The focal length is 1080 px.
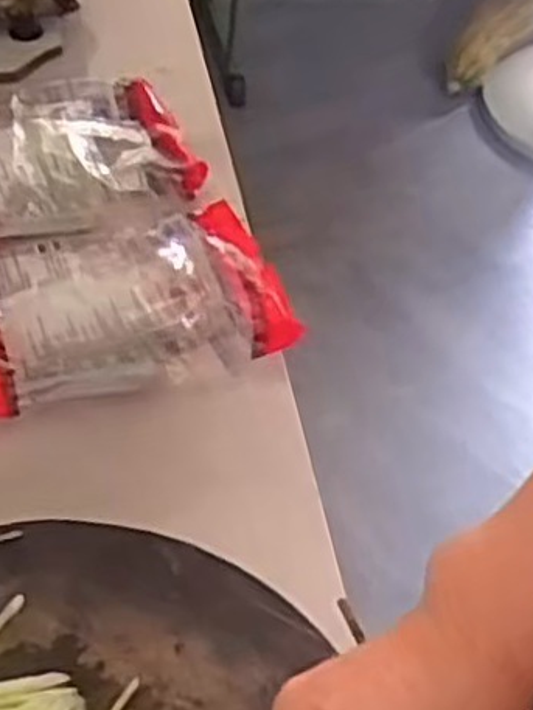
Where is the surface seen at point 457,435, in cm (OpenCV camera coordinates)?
(26.4, 11.3, 150.7)

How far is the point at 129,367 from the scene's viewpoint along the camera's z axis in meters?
0.645

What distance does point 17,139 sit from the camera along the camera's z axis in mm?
742

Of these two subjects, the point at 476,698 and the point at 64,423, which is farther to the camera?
the point at 64,423

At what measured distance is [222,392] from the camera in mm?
677

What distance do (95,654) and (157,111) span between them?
0.476m

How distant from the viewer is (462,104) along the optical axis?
197.4 centimetres

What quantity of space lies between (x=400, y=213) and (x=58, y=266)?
4.031 ft

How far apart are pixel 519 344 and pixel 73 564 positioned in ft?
3.980

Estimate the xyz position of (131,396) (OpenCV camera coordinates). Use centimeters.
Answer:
(-8.3, 2.6, 65.8)

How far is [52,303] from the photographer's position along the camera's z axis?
643 mm

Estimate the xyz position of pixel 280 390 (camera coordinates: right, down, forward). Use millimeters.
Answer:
(9, 23, 684)

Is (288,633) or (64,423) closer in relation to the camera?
(288,633)

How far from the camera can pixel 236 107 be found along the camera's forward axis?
76.76 inches

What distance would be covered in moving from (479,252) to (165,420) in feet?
4.063

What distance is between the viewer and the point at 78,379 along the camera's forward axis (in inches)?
25.37

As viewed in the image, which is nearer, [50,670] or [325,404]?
[50,670]

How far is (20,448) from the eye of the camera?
2.028ft

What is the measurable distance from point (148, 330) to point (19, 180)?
0.528 feet

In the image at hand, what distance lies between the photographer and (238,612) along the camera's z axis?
1.696 ft

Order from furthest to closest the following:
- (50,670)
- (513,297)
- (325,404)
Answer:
(513,297), (325,404), (50,670)

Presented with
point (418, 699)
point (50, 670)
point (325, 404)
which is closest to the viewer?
point (418, 699)
